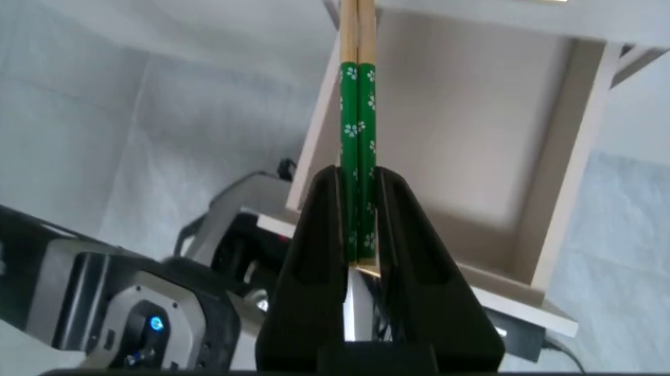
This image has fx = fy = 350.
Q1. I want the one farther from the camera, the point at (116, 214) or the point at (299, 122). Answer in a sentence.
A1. The farther one is the point at (116, 214).

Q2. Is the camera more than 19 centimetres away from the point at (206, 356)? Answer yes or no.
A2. Yes.

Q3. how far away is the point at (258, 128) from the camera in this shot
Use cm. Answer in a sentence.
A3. The depth is 107.5 centimetres.

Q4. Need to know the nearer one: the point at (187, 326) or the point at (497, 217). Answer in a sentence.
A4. The point at (187, 326) is closer to the camera.

